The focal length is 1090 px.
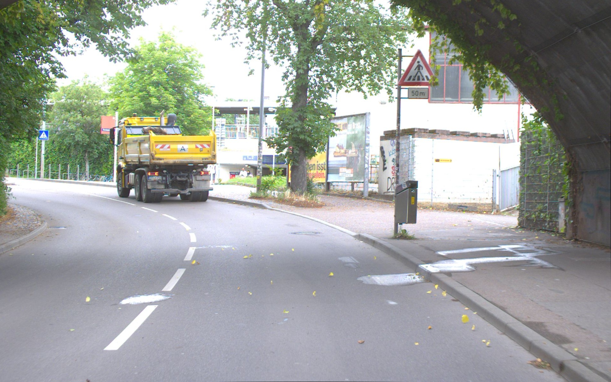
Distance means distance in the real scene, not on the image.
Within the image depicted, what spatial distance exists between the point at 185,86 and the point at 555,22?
6029cm

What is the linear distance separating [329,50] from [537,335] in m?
29.1

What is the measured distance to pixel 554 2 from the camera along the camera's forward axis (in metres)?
15.3

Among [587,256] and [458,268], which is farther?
[587,256]

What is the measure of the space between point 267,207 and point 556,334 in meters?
28.0

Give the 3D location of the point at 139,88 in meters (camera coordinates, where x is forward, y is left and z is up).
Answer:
(72.87, 10.97, 6.51)

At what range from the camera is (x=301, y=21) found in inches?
1448

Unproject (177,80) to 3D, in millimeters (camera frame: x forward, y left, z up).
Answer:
(74493, 8605, 7266)

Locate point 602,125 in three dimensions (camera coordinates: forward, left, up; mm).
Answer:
(18139, -4979, 1017)

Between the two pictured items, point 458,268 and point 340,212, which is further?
point 340,212

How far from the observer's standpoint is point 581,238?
2126 cm

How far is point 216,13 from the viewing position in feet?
119

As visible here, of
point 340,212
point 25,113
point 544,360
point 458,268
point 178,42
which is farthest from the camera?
point 178,42

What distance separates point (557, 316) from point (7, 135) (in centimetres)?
2089

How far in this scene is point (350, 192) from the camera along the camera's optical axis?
1720 inches

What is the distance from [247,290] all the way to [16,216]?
18.8m

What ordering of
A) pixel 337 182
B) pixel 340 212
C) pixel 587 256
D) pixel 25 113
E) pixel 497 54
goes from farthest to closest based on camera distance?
pixel 337 182
pixel 340 212
pixel 25 113
pixel 497 54
pixel 587 256

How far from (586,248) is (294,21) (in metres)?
19.0

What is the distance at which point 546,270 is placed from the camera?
15.2 meters

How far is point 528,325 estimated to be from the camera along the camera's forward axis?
1018cm

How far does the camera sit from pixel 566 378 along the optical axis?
8.04 meters

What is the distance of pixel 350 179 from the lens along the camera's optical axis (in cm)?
4381

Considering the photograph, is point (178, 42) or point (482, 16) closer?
point (482, 16)
